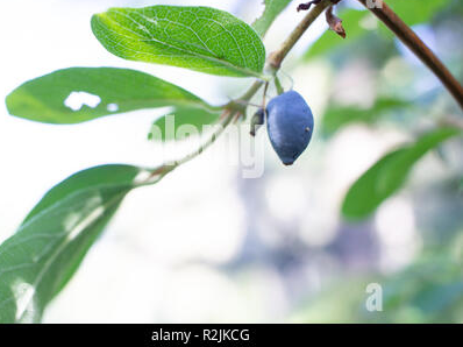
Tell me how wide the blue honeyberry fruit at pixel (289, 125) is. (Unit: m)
0.009 metres
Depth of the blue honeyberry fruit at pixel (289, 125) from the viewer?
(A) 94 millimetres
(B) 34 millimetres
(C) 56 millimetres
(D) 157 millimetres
(D)
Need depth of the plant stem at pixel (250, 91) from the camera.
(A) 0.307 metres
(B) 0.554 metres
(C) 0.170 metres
(C)
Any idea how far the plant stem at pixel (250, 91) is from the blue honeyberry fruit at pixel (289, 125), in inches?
0.6 inches
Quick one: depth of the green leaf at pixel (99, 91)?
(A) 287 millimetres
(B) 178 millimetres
(B)
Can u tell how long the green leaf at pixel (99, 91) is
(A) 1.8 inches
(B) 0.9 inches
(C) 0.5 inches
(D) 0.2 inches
(A)
